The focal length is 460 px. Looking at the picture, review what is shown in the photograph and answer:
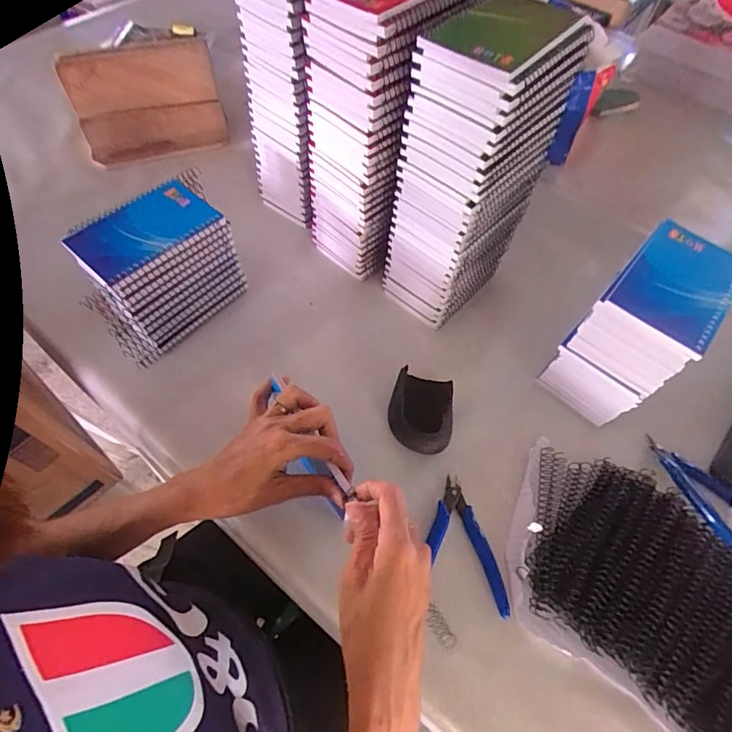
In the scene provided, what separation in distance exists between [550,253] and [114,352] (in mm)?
549

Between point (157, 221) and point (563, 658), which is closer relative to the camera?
point (563, 658)

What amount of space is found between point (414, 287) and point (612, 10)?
2.662ft

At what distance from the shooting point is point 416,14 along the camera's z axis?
0.346 m

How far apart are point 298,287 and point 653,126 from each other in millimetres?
618

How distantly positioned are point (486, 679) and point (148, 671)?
254 millimetres

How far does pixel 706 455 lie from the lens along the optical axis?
511mm

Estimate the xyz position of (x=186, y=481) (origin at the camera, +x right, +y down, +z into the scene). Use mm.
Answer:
(-144, 93, 375)

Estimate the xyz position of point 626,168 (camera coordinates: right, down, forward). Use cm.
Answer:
(37.8, -28.6, 67.4)

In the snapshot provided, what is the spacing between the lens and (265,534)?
0.420m

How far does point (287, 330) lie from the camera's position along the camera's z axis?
54.1 centimetres

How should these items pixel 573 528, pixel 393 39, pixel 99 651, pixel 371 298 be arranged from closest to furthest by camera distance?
pixel 99 651 < pixel 393 39 < pixel 573 528 < pixel 371 298

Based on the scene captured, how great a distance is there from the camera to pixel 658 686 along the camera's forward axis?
0.367m

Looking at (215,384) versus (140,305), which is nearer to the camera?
(140,305)

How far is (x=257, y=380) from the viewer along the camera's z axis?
497 mm

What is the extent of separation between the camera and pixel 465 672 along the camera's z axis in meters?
0.373

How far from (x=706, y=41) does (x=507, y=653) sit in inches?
37.30

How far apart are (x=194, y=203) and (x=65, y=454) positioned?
1.071 feet

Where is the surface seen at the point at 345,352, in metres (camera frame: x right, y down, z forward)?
(-0.024, -0.015, 0.529)

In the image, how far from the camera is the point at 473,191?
397 mm

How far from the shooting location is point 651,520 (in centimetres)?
42.3

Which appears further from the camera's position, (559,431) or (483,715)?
(559,431)

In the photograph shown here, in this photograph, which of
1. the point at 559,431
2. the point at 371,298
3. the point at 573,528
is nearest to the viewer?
the point at 573,528
